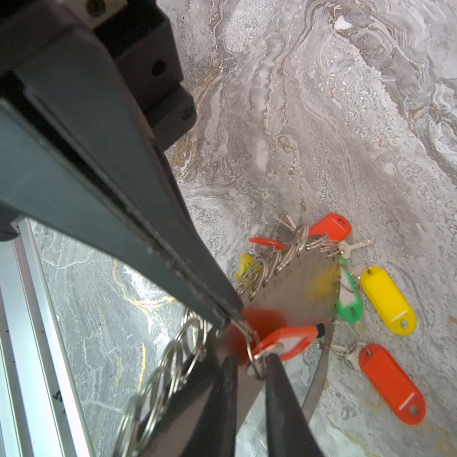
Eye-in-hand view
1. If a tag for the gripper must sit beside it facing the red-tagged key at (396, 387), should it go on the gripper's left or right side?
right
2. Using the usual image convention with the origin at the top-left corner, which has a smaller row index: the red-tagged key at (396, 387) or the yellow-tagged key at (383, 292)?
the yellow-tagged key
3. Looking at this photo directly, which side of the picture is the yellow-tagged key at (383, 292) on, left or right?
right
